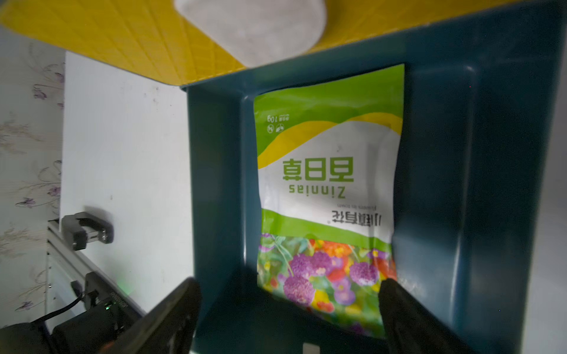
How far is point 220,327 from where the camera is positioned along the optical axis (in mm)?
170

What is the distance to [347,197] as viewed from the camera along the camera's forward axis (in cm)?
14.6

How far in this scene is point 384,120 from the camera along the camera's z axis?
13.6 cm

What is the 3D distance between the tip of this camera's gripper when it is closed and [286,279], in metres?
0.085

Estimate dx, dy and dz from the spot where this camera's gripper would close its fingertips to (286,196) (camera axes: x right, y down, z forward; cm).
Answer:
(0.1, -3.5, 7.3)

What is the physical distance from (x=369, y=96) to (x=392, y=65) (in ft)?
0.071

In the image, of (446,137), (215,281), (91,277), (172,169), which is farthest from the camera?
(91,277)

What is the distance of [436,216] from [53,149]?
2.225ft

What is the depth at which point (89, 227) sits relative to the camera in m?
0.319

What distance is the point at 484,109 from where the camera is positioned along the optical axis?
11.8cm

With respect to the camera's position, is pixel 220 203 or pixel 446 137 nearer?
pixel 446 137

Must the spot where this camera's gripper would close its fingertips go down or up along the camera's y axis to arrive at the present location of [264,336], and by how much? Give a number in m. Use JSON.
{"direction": "down", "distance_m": 0.072}

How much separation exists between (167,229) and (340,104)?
257 millimetres

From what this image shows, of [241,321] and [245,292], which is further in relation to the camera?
[245,292]

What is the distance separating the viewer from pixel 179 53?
3.49 inches

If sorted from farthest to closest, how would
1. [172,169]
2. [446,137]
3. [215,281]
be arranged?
[172,169]
[215,281]
[446,137]

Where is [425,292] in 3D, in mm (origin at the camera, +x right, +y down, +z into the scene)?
(100, 77, 140)

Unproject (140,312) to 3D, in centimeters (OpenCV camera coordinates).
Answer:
(-21.8, 19.3, 30.0)

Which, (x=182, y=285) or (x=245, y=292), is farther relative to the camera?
(x=245, y=292)

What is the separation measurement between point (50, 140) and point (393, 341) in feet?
2.159

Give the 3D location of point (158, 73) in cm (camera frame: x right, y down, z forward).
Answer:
(-6.9, -5.2, 10.8)

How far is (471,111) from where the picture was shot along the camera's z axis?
4.85 inches

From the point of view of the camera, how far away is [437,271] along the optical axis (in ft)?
0.446

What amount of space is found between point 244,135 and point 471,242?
18.7cm

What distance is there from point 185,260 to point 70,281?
352 millimetres

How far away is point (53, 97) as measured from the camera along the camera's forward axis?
0.413m

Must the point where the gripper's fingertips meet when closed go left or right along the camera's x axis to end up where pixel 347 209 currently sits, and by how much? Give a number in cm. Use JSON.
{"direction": "right", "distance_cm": 4.6}
